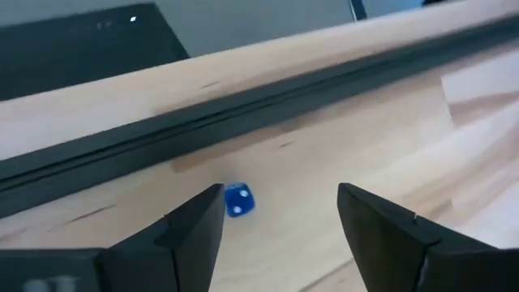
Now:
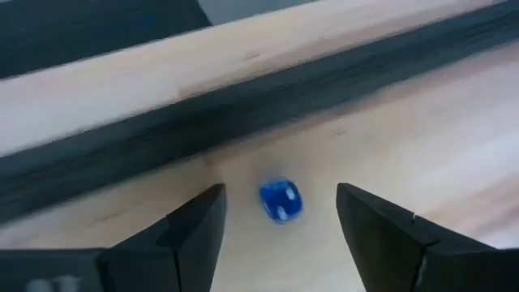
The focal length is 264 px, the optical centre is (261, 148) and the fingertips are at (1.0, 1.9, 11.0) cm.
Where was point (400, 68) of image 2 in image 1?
[334, 92]
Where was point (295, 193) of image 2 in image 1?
[248, 193]
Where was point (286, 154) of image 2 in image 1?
[242, 161]
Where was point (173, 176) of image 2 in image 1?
[145, 179]
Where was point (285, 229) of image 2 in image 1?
[240, 223]
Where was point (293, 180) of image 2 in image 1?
[246, 182]
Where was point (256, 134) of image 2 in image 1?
[216, 144]
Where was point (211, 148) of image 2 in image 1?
[177, 156]
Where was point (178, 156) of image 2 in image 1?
[149, 163]
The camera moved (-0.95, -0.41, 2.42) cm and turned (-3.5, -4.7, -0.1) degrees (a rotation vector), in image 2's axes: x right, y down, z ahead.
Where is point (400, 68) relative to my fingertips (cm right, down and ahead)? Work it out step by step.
In image 1: (334, 92)
Lens distortion: small
Corrected for the turn = (334, 92) rotated by (3.5, 4.7, 0.1) degrees = (359, 73)
Disparity in x = 359 − 400 = -41 px
Pixels from centre = 359 − 261 = 98 px
Depth = (focal length × move right − pixels from centre × move ahead) / disparity = (264 × (-0.95) − 98 × 2.42) / (-41) = (-250.8 − 237.16) / (-41) = -487.96 / (-41) = 11.9 cm
Right of the camera ≈ 6.4 cm
Down from the camera ≈ -3.7 cm
From the fingertips = (right, down, depth) − fingertips = (6.4, -3.7, 11.9) − (1.0, 1.9, 11.0) = (5.4, -5.6, 0.9) cm
If I closed now, would that point be between the fingertips? no
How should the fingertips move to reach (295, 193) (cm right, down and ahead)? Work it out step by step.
In image 1: (248, 193)
Lens distortion: small
Corrected for the turn = (248, 193) rotated by (3.5, 4.7, 0.1) degrees = (270, 177)
Disparity in x = 270 − 295 = -25 px
Pixels from centre = 270 − 261 = 9 px
Depth = (focal length × move right − pixels from centre × move ahead) / disparity = (264 × (-0.95) − 9 × 2.42) / (-25) = (-250.8 − 21.78) / (-25) = -272.58 / (-25) = 10.9 cm
Right of the camera = (x − centre x) × depth / focal length = (295 − 261) × 10.9 / 264 = 1.4 cm
Down from the camera = (y − centre y) × depth / focal length = (193 − 148) × 10.9 / 264 = 1.9 cm
From the fingertips = (right, down, depth) − fingertips = (1.4, 1.9, 10.9) − (1.0, 1.9, 11.0) = (0.4, 0.0, -0.1) cm
If I closed now, would that point be between the fingertips? yes
